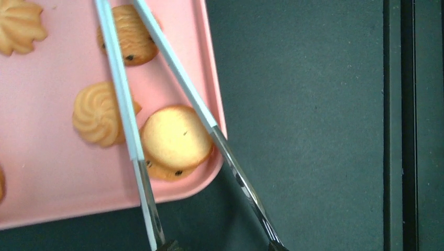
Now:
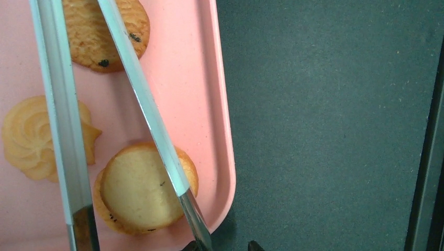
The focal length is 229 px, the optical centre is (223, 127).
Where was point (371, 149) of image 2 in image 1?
[339, 117]
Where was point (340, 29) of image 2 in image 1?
[301, 28]
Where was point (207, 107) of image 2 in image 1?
[204, 88]
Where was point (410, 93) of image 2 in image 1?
[364, 72]
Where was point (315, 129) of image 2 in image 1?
[290, 103]
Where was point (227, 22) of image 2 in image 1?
[217, 28]
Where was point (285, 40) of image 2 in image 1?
[260, 38]
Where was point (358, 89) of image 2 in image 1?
[321, 71]
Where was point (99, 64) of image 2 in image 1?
[126, 58]
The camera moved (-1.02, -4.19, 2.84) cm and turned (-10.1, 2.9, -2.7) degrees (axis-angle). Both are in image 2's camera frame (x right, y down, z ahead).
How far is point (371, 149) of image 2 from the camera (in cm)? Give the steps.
Match in image 1: (339, 117)
Lens distortion: small
Without the rotation = (339, 117) rotated by (10.1, -2.9, 2.7) degrees = (328, 82)
Parallax in y = 82 - 149 = -67 px
Pixels from centre = 82 - 127 = -45 px
Depth = (focal length * move down - pixels from centre * move ahead) / parallax = (229 * (-4.19) - (-45) * 2.84) / (-67) = (-959.51 - (-127.8)) / (-67) = -831.71 / (-67) = 12.4 cm
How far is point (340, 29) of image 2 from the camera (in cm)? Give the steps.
Match in image 1: (301, 28)
Lens distortion: small
Without the rotation = (301, 28) rotated by (10.1, -2.9, 2.7) degrees = (301, -18)
Parallax in y = -18 - 29 = -47 px
Pixels from centre = -18 - 127 = -145 px
Depth = (focal length * move down - pixels from centre * move ahead) / parallax = (229 * (-4.19) - (-145) * 2.84) / (-47) = (-959.51 - (-411.8)) / (-47) = -547.71 / (-47) = 11.7 cm
